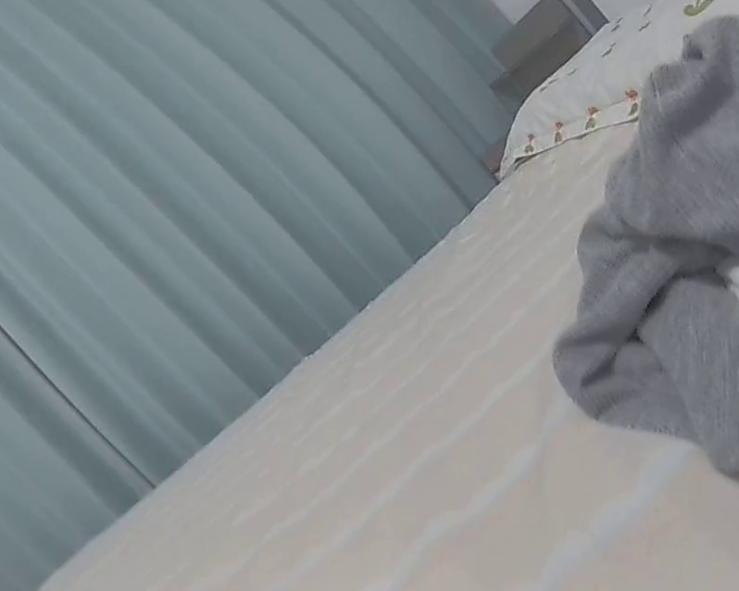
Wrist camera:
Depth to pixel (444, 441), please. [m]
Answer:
Depth: 0.322 meters.
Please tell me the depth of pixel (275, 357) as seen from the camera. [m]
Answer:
Approximately 1.264 meters.
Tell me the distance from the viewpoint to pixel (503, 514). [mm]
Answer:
It's roughly 219 millimeters from the lens.
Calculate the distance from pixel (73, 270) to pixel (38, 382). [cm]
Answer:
About 35.0 centimeters.
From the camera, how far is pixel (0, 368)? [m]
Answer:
Estimated at 1.118 meters.
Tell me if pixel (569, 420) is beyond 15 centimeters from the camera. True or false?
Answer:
true
